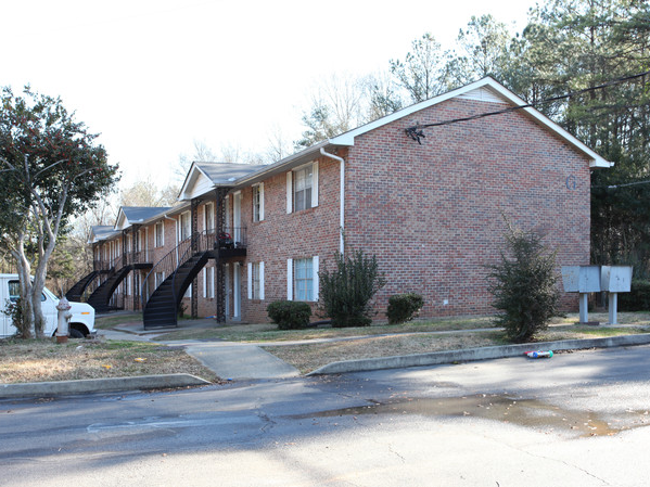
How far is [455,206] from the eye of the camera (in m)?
18.6

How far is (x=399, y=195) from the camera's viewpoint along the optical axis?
17929mm

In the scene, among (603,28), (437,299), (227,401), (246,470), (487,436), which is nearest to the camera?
(246,470)

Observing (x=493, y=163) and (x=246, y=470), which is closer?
(x=246, y=470)

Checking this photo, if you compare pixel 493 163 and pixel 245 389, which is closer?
pixel 245 389

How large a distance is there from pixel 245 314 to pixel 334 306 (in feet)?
26.8

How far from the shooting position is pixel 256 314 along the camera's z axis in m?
22.8

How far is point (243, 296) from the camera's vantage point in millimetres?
24195

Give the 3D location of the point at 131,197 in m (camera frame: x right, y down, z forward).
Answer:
(-18.90, -4.46, 62.36)

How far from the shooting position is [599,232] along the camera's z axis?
27515mm

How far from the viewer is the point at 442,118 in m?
18.6

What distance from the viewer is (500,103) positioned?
63.4 ft

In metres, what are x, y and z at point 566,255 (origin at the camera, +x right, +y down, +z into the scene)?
(7.74, 0.38, 20.22)

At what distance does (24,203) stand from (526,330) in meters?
11.1

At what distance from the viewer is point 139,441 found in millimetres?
6515

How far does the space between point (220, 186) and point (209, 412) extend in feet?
53.6

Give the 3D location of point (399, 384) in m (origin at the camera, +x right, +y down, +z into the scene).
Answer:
(1.12, 2.11, 9.48)

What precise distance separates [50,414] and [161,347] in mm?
4655

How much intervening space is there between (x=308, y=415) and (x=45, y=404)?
3.84m

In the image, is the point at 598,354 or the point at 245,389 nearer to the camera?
the point at 245,389

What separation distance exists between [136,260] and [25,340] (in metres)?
25.3

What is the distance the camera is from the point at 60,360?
10.8m

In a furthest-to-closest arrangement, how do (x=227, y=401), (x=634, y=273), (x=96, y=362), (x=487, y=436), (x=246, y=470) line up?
(x=634, y=273)
(x=96, y=362)
(x=227, y=401)
(x=487, y=436)
(x=246, y=470)
